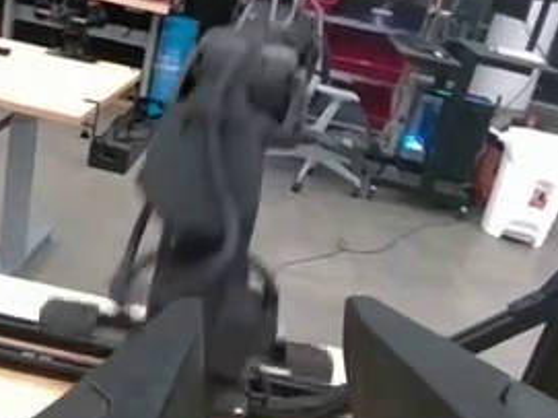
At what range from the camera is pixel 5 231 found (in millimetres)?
2317

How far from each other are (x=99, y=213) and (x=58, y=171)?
18.83 inches

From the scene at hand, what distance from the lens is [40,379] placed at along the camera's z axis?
28.12 inches

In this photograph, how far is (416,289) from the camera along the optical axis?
318.0cm

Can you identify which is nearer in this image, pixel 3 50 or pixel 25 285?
pixel 25 285

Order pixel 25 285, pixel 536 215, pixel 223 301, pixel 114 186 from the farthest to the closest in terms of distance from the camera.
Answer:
pixel 536 215
pixel 114 186
pixel 25 285
pixel 223 301

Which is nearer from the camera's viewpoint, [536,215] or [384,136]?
[536,215]

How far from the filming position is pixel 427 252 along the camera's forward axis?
360.3 cm

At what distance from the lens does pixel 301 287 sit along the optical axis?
2.920 m

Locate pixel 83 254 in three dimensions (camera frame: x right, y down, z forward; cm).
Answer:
(-81.6, 18.8, 270.6)

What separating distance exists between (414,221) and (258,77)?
366.6 centimetres

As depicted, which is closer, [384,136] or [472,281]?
[472,281]

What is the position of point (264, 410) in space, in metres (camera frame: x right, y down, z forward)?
(-0.018, 0.225, 0.742)

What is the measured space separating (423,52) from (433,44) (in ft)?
0.488

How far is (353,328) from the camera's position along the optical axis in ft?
0.334

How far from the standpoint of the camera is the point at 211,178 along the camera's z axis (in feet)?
1.245

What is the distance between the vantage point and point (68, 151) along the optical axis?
3.687 meters

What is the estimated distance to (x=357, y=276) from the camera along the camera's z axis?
313.9 centimetres

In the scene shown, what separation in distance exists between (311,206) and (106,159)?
1.893 metres

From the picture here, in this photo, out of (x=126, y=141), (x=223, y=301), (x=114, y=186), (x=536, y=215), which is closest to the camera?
(x=223, y=301)

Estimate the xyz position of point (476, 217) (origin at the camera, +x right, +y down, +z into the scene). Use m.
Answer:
(1.226, 0.052, 4.309)

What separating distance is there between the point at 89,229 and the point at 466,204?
2.424 metres

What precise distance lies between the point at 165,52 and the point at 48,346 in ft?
12.183
